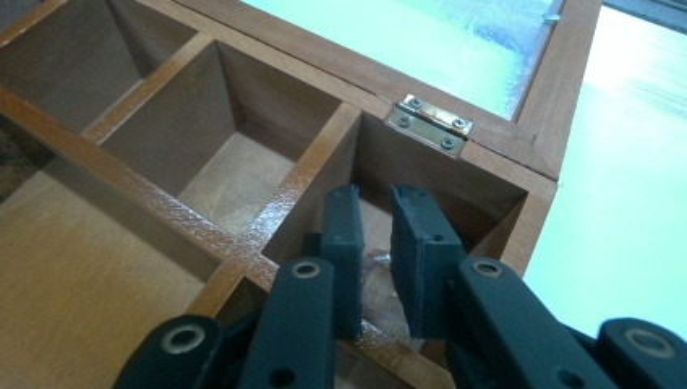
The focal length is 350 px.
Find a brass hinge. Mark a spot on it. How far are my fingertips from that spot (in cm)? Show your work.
Where the fingertips would meet: pixel (370, 214), depth: about 11.2 cm
Brass hinge: pixel (428, 122), depth: about 11.4 cm
Forward = object depth - fingertip depth = 11.4 - 11.2 = 0.2 cm
Right of the fingertips: about 1.9 cm
Down from the fingertips: about -3.0 cm
Total distance = sqrt(forward^2 + right^2 + down^2) = sqrt(0.2^2 + 1.9^2 + (-3.0)^2) = 3.6 cm
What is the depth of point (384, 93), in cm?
12.0
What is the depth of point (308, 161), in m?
0.11
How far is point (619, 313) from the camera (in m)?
0.14
